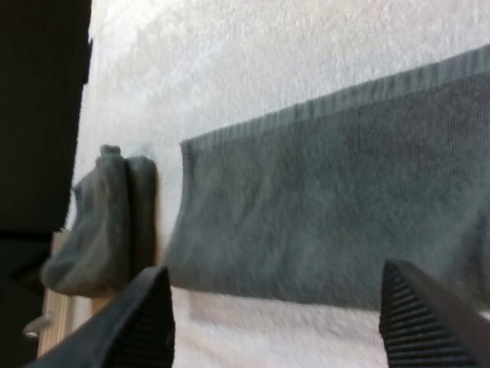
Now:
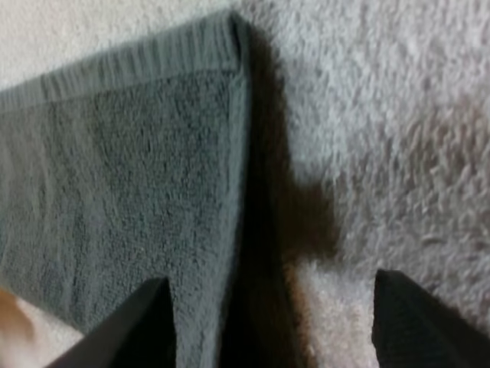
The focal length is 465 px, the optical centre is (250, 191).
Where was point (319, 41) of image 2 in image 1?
out of view
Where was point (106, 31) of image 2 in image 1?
[367, 72]
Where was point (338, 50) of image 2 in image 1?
out of view
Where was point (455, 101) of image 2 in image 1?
out of view
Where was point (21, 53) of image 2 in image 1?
[256, 101]
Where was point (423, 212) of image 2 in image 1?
out of view
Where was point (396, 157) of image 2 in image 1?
out of view
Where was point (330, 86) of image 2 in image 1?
out of view
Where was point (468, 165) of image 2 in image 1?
out of view
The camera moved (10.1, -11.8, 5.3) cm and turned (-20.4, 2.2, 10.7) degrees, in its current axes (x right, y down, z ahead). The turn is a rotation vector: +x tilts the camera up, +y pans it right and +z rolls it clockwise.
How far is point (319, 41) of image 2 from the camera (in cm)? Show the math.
Match in image 1: out of view, so can't triangulate
Depth by eye ≈ 12.3 cm
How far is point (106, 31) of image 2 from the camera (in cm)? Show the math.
Match in image 1: (367, 72)
Lens distortion: small
Corrected for the turn = (367, 72) rotated by (20.4, -2.2, -10.7) degrees = (322, -152)
Shift in x = 322 - 106 = 216 px
Pixels from centre = 322 - 250 = 72 px
Depth = (focal length × move right - pixels from centre × move ahead) / shift = (465 × 10.1 - 72 × 5.3) / 216 = (4696.5 - 381.6) / 216 = 4314.9 / 216 = 20.0 cm
